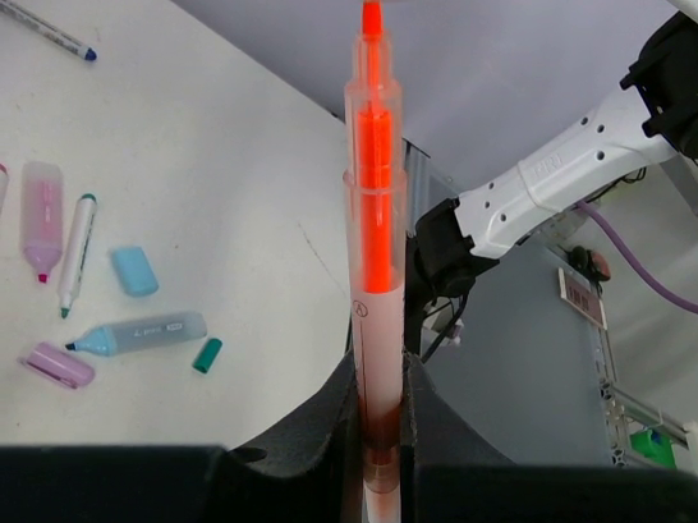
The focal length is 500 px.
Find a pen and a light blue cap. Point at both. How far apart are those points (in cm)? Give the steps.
Pen: at (86, 205), depth: about 40.8 cm
Light blue cap: at (137, 279), depth: about 40.7 cm
Gap in the image plane: about 7.5 cm
Depth gap = 40.8 - 40.7 = 0.1 cm
Total distance = sqrt(gap in the image plane^2 + depth gap^2) = sqrt(7.5^2 + 0.1^2) = 7.5 cm
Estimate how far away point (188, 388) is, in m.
0.409
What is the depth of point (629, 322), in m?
1.333
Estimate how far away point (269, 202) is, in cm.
55.1
